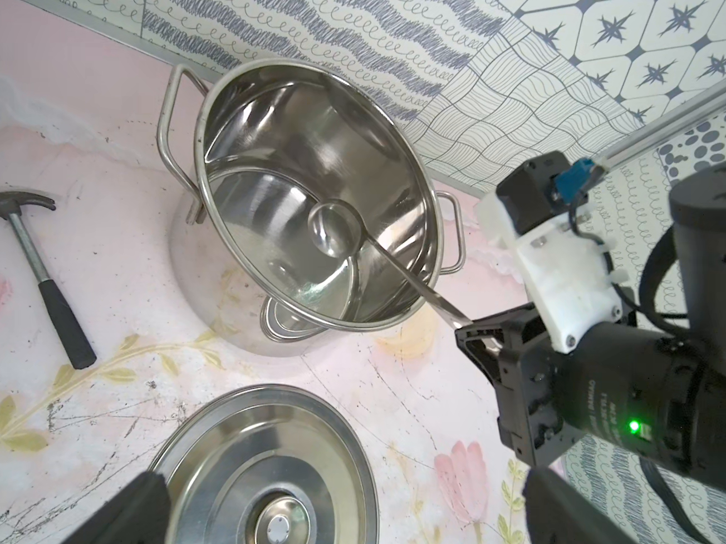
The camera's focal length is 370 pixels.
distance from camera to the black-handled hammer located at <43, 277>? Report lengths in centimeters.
about 32.5 cm
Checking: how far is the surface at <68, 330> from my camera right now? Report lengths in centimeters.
about 32.3 cm
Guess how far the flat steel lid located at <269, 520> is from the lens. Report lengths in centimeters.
about 35.9 cm
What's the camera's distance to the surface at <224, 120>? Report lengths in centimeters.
about 34.8 cm
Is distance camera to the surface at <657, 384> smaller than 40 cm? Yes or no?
yes
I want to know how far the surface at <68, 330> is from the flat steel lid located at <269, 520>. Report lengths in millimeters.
about 251 mm
